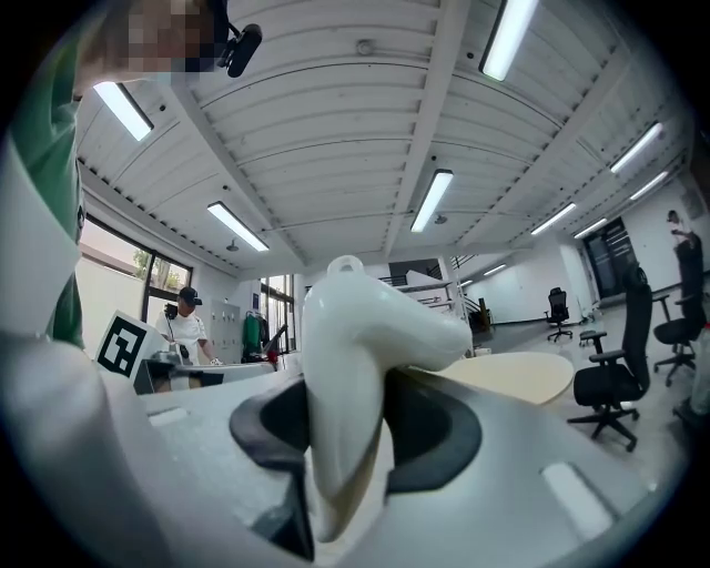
What's the depth to point (507,317), in meters? Tell me briefly.
Answer: It's roughly 4.5 m from the lens.
What's the depth to point (418,190), in meters? Tell me briefly.
Answer: It's roughly 2.1 m from the lens.
What's the depth to point (505,306), in meters? Tell me briefly.
Answer: It's roughly 4.6 m from the lens.
What's the depth to point (470,310), in meters? Tell me briefly.
Answer: It's roughly 5.7 m from the lens.
What's the depth to point (489,193), in meters? Tell me briefly.
Answer: It's roughly 2.1 m from the lens.
What's the depth to point (276,190), in meters? Tell me briefly.
Answer: It's roughly 1.8 m from the lens.
Estimate the camera's range to point (295,206). Measure in meters. Tell me briefly.
Answer: Approximately 2.2 m.
